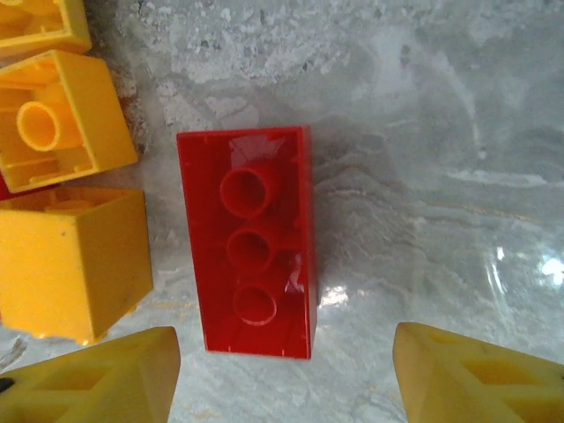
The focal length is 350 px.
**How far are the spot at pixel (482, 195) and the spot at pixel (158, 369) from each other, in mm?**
around 97 mm

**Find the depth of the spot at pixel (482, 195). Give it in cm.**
around 9.7 cm

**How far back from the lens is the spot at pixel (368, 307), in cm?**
around 11.3 cm

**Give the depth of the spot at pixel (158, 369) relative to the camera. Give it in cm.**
around 8.0 cm

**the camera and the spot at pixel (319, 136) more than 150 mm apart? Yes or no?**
no

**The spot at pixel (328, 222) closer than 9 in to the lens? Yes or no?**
yes

